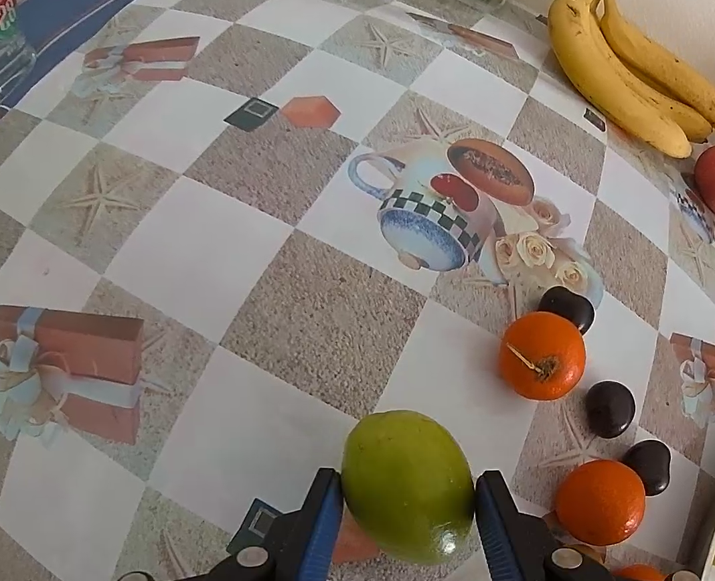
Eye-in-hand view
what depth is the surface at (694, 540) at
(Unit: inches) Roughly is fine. 6 inches.
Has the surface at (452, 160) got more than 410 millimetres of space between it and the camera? No.
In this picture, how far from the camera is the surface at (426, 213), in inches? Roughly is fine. 8 inches.
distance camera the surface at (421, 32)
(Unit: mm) 265 millimetres.
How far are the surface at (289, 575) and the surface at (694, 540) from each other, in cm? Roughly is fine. 25 centimetres.
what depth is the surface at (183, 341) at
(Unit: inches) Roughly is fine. 6 inches.
